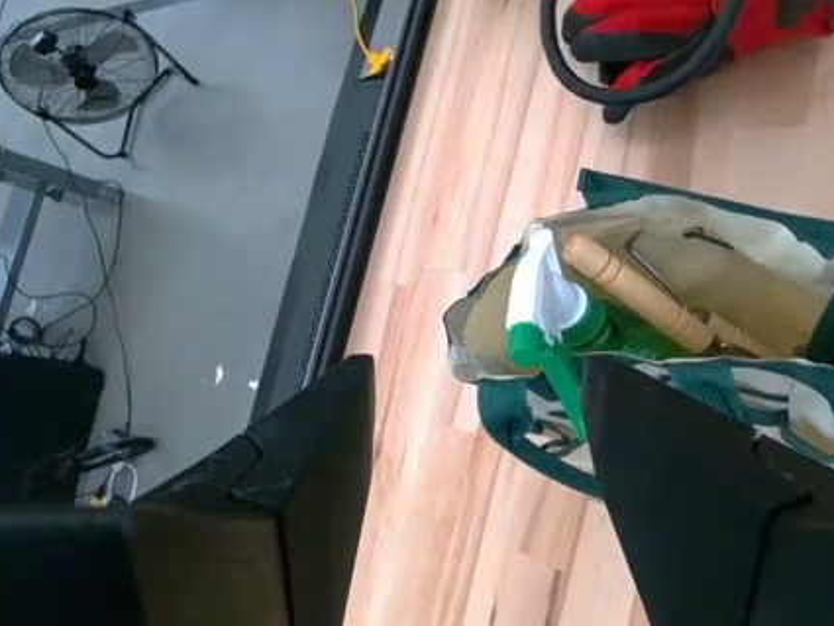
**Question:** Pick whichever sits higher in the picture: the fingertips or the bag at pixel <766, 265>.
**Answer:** The bag at pixel <766, 265>.

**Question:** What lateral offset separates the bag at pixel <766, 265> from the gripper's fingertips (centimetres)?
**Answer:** Right 14.0 centimetres.

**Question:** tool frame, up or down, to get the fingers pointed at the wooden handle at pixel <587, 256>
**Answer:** Down.

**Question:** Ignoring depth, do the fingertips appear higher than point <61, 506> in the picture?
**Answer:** Yes.

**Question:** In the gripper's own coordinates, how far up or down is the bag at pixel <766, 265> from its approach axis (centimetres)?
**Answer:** Down 3.5 centimetres.

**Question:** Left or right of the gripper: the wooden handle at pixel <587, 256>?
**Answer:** Right.

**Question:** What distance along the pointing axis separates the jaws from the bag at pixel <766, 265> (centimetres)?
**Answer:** About 16.9 centimetres.

